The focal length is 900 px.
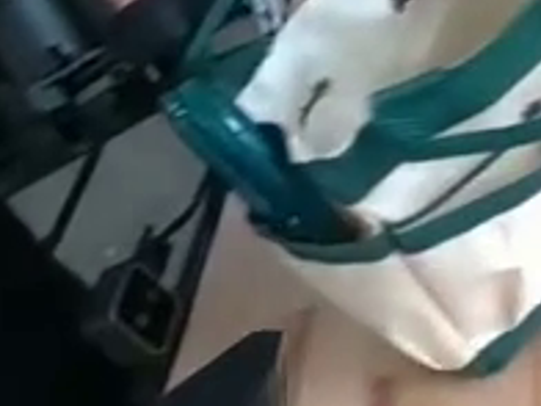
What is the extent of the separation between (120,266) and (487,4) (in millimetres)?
261

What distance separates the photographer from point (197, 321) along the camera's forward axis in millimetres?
551

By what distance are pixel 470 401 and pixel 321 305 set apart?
123 millimetres

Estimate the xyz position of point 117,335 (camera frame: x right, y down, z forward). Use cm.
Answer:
(-8.4, 7.4, 51.2)

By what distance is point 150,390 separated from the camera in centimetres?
52.9

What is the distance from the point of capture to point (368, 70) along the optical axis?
0.436 meters

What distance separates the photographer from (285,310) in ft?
1.670

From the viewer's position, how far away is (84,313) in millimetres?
521

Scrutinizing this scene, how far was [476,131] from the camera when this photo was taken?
0.316 meters

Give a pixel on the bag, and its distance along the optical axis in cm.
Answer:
(465,156), 31.4 cm

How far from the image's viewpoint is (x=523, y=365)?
0.390 meters

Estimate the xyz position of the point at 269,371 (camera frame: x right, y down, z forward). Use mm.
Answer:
(0, 18, 93)

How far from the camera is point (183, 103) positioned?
0.371 meters
